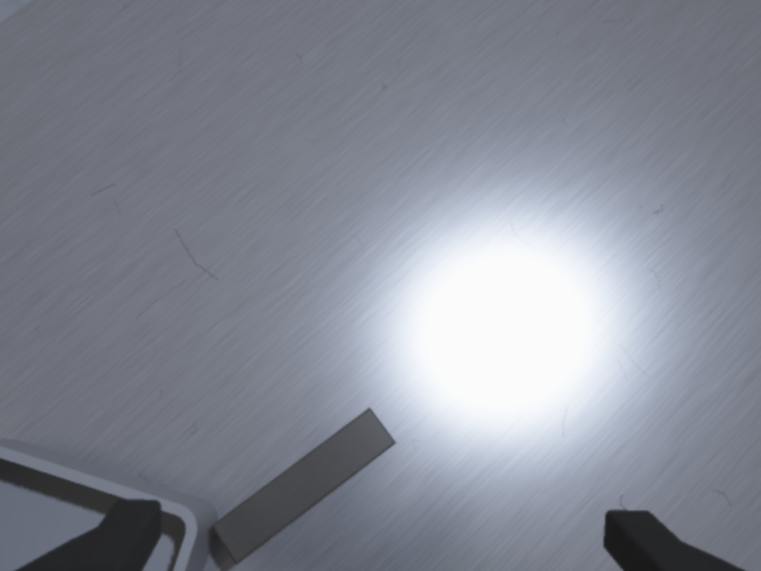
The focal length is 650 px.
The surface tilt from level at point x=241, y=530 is 0°.
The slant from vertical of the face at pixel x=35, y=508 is 90°.
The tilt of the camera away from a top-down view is 17°.
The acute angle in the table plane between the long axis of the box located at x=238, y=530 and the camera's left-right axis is 37°.
